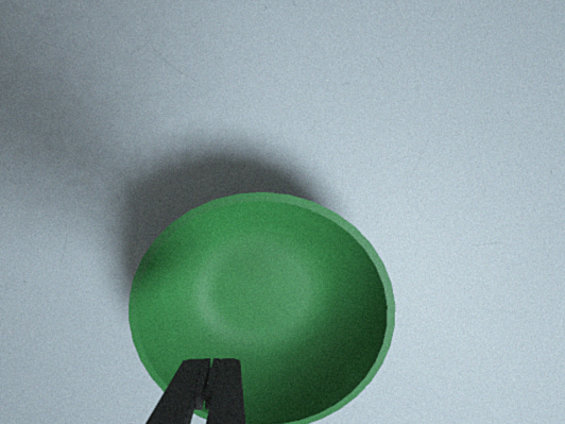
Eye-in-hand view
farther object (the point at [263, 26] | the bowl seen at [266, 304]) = bowl seen at [266, 304]
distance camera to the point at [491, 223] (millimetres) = 156
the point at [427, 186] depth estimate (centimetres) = 15.1
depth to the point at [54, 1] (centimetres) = 12.9
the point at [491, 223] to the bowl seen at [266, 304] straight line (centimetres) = 10.6
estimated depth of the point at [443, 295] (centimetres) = 16.4
